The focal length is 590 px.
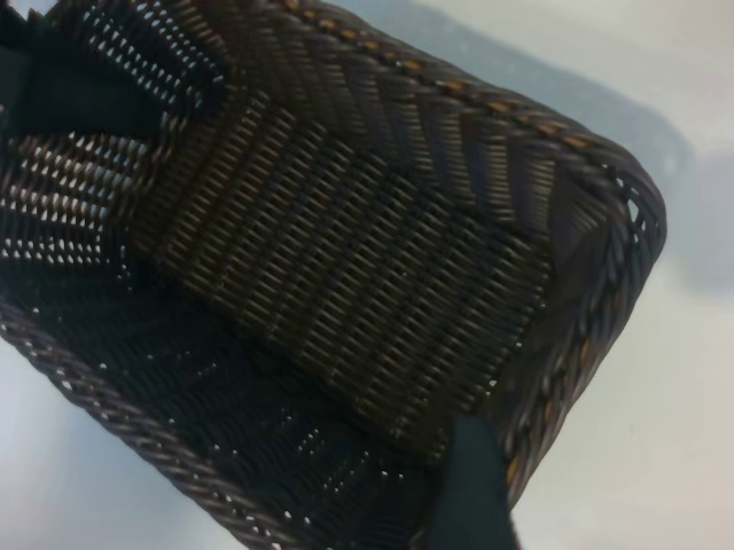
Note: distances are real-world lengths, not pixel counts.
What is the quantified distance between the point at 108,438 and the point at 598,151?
0.32 meters

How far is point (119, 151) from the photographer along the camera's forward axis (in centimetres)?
37.5

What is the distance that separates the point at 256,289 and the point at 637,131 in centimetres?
24.2

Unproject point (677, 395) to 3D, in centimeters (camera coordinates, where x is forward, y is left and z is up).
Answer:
(29.6, -15.3, -6.7)

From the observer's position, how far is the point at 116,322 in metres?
0.33

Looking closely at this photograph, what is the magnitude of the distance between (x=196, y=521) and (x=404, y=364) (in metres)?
0.15

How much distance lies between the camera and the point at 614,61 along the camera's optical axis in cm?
35.3

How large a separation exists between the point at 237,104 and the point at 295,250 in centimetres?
10.9

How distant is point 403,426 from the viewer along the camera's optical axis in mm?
322

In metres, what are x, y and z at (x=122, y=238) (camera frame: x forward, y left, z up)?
(0.394, 0.165, 0.016)

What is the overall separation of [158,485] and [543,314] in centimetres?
24.3

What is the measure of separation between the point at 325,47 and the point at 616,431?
0.24 metres

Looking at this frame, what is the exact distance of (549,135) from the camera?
24.4 centimetres

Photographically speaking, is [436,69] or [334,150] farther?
[334,150]

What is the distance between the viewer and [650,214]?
22.0 centimetres

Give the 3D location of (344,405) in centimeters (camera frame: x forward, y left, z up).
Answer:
(33.3, 1.5, -8.1)

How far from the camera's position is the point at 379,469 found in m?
0.31

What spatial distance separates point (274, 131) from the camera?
0.39m

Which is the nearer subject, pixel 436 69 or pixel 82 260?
pixel 436 69

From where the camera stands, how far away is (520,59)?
36.8cm
